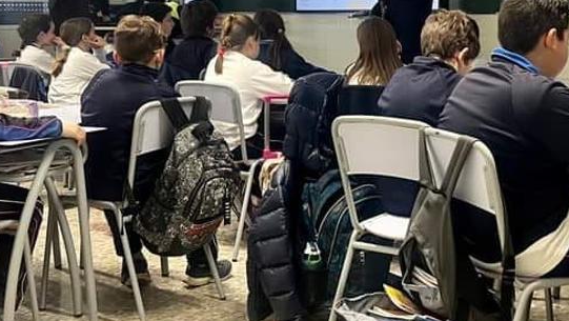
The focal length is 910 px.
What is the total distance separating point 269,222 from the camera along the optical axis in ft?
10.1

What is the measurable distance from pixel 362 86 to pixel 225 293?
1115 millimetres

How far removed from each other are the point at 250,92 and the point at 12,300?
173 centimetres

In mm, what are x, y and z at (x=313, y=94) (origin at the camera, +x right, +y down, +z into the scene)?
(101, -227, 3125)

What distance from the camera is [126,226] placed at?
3.67 m

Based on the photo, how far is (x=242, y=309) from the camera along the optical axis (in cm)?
357

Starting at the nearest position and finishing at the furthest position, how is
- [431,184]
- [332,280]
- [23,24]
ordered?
[431,184], [332,280], [23,24]

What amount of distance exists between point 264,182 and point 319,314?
589mm

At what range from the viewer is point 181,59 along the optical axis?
5.20 m

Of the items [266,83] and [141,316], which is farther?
[266,83]

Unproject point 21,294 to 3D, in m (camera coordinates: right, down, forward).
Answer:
(-0.98, 0.50, 3.66)

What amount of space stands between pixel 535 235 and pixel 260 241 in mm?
1097

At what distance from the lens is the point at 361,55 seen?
3.43m

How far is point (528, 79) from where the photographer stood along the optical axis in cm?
219

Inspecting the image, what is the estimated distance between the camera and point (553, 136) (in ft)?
7.03

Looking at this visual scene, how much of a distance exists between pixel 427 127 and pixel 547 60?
0.41 m

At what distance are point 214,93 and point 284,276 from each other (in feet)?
4.39

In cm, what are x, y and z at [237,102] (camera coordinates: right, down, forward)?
(-21, -26, 412)

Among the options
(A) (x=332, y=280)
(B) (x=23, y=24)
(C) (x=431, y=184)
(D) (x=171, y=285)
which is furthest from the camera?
(B) (x=23, y=24)

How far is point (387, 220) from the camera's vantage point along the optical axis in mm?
2740

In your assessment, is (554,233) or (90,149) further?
(90,149)

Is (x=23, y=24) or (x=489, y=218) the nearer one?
(x=489, y=218)

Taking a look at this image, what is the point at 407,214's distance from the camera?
108 inches
